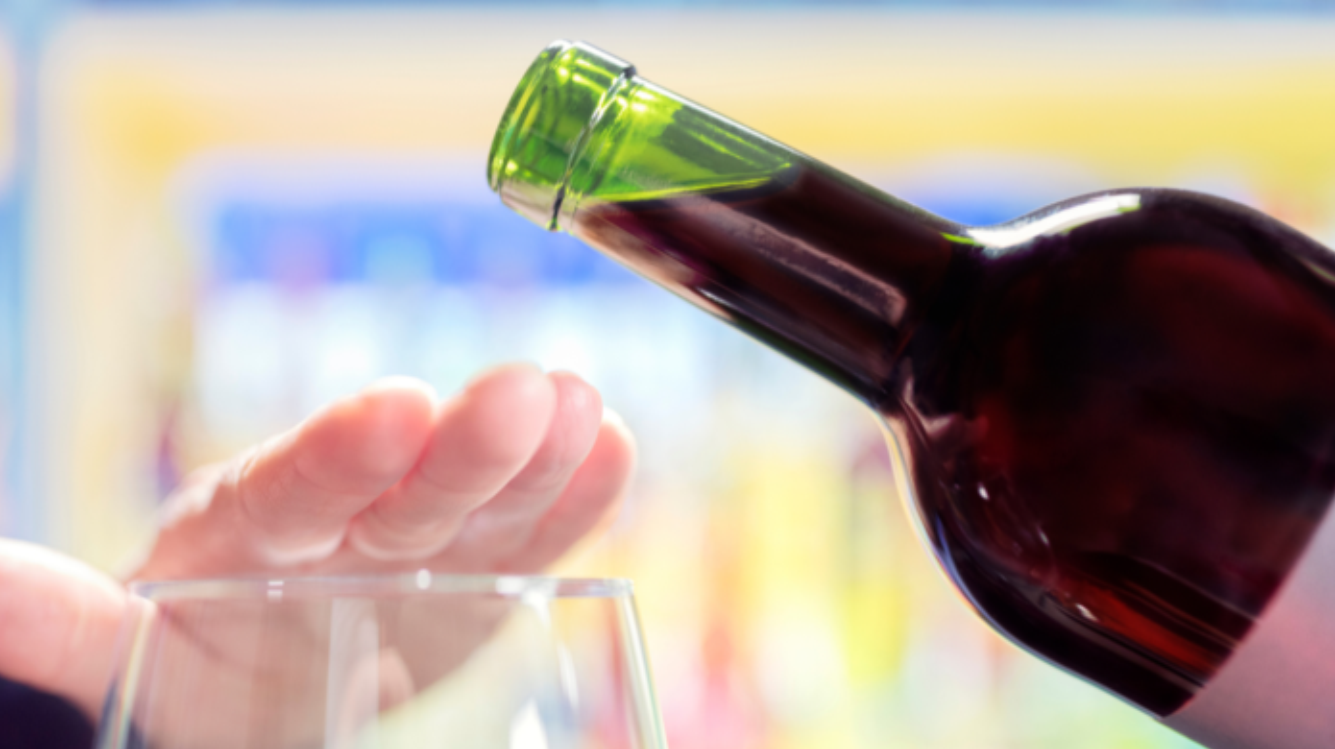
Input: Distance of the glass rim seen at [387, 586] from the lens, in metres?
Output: 0.282 metres
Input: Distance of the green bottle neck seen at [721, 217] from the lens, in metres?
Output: 0.350 metres
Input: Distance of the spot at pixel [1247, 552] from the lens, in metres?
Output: 0.315 metres
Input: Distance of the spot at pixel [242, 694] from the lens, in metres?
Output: 0.286 metres
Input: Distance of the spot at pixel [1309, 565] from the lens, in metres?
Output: 0.302 metres
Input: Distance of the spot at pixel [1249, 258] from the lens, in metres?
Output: 0.324 metres
